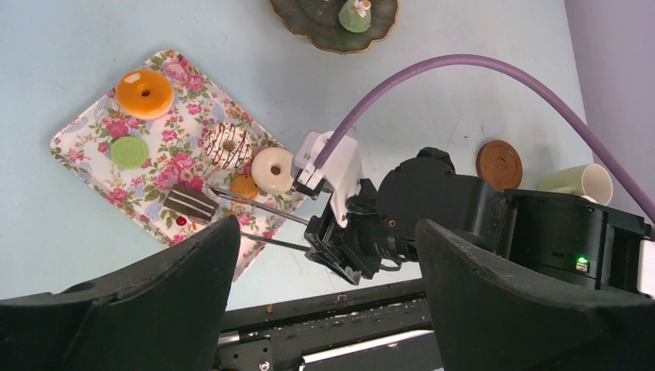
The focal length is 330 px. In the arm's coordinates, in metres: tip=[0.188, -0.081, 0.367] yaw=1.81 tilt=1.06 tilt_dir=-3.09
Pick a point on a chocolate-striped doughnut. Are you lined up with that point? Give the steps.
Chocolate-striped doughnut: pixel (227, 144)
Where the gripper would land if it went straight down: (251, 233)
Offset right in the picture ≈ -0.038 m
Offset up in the picture ≈ 0.123 m
Picture right, in the arm's axes = (cos(yaw), sin(yaw)) = (cos(1.81), sin(1.81)) = (-0.237, 0.972)
Picture up, in the arm's axes = (-sin(yaw), cos(yaw)) = (-0.972, -0.237)
Move = offset right × picture right + offset up × picture up = -0.038 × (-0.237, 0.972) + 0.123 × (-0.972, -0.237) = (-0.111, -0.066) m
Target = tip + move = (0.188, -0.081) + (-0.111, -0.066) = (0.077, -0.147) m
Distance to move = √((-0.111)² + (-0.066)²) = 0.129 m
Lined up (within 0.02 m)? 0.129 ≥ 0.02, so no
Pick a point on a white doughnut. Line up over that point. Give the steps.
White doughnut: pixel (273, 170)
Where the gripper would land if it went straight down: (251, 233)
Offset right in the picture ≈ 0.029 m
Offset up in the picture ≈ 0.093 m
Picture right, in the arm's axes = (cos(yaw), sin(yaw)) = (cos(1.81), sin(1.81)) = (-0.237, 0.972)
Picture up, in the arm's axes = (-sin(yaw), cos(yaw)) = (-0.972, -0.237)
Move = offset right × picture right + offset up × picture up = 0.029 × (-0.237, 0.972) + 0.093 × (-0.972, -0.237) = (-0.097, 0.006) m
Target = tip + move = (0.188, -0.081) + (-0.097, 0.006) = (0.091, -0.075) m
Distance to move = √((-0.097)² + 0.006²) = 0.097 m
Lined up before moving (within 0.02 m)? 0.097 ≥ 0.02, so no
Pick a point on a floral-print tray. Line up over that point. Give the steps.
Floral-print tray: pixel (85, 146)
Where the gripper would land if it went straight down: (251, 233)
Offset right in the picture ≈ -0.217 m
Offset up in the picture ≈ 0.113 m
Picture right, in the arm's axes = (cos(yaw), sin(yaw)) = (cos(1.81), sin(1.81)) = (-0.237, 0.972)
Picture up, in the arm's axes = (-sin(yaw), cos(yaw)) = (-0.972, -0.237)
Move = offset right × picture right + offset up × picture up = -0.217 × (-0.237, 0.972) + 0.113 × (-0.972, -0.237) = (-0.058, -0.238) m
Target = tip + move = (0.188, -0.081) + (-0.058, -0.238) = (0.130, -0.319) m
Distance to move = √((-0.058)² + (-0.238)²) = 0.245 m
Lined up before moving (within 0.02 m)? 0.245 ≥ 0.02, so no
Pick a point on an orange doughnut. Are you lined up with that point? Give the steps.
Orange doughnut: pixel (144, 94)
Where the gripper would land if it went straight down: (251, 233)
Offset right in the picture ≈ -0.148 m
Offset up in the picture ≈ 0.182 m
Picture right, in the arm's axes = (cos(yaw), sin(yaw)) = (cos(1.81), sin(1.81)) = (-0.237, 0.972)
Picture up, in the arm's axes = (-sin(yaw), cos(yaw)) = (-0.972, -0.237)
Move = offset right × picture right + offset up × picture up = -0.148 × (-0.237, 0.972) + 0.182 × (-0.972, -0.237) = (-0.142, -0.187) m
Target = tip + move = (0.188, -0.081) + (-0.142, -0.187) = (0.046, -0.268) m
Distance to move = √((-0.142)² + (-0.187)²) = 0.235 m
Lined up (within 0.02 m)? 0.235 ≥ 0.02, so no
